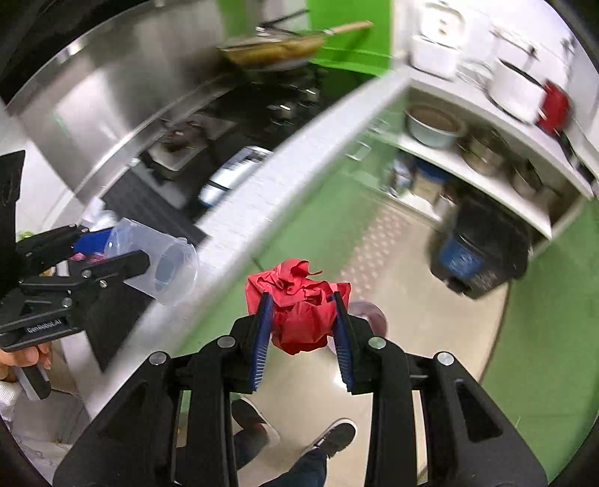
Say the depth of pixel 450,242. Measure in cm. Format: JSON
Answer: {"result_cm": 81.2}
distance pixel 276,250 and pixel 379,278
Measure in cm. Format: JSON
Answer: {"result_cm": 79.4}
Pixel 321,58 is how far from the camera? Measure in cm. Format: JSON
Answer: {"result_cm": 73.2}
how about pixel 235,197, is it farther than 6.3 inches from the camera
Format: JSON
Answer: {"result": true}
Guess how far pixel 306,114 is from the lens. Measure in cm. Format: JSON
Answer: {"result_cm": 46.3}
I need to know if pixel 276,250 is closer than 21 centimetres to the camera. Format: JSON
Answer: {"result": false}
